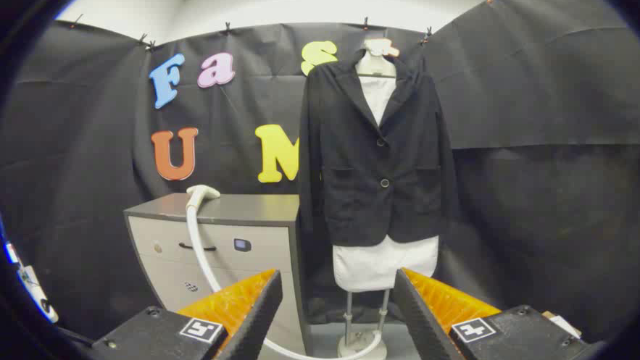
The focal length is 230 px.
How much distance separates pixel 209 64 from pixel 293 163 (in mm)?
790

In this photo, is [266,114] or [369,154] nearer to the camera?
[369,154]

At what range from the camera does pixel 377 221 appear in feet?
2.014

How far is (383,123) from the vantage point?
62.2cm

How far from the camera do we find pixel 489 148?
2.322 feet

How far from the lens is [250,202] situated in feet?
2.339

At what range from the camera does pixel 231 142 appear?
1072 mm

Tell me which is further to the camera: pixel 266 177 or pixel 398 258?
pixel 266 177

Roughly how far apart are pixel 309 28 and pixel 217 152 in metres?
0.906

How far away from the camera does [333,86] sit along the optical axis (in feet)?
2.059

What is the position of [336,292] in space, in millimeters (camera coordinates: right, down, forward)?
(77, 713, 1141)

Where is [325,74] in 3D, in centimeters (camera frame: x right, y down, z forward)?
(1.1, -36.8, 64.1)

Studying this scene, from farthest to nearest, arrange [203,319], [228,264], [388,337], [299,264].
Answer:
[388,337] → [299,264] → [228,264] → [203,319]

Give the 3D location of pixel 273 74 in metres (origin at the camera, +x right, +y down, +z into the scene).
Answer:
(-0.245, -0.605, 1.045)

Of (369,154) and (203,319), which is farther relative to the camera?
(369,154)

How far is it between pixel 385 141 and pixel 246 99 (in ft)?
2.526

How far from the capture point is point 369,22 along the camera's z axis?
104.0 cm

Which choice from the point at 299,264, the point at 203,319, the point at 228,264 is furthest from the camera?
the point at 299,264

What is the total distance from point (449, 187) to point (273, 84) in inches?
37.22

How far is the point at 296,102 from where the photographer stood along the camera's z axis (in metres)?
1.070

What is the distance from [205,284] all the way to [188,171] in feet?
2.442

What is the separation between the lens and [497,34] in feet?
1.675

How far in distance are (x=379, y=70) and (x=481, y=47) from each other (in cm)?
52.7
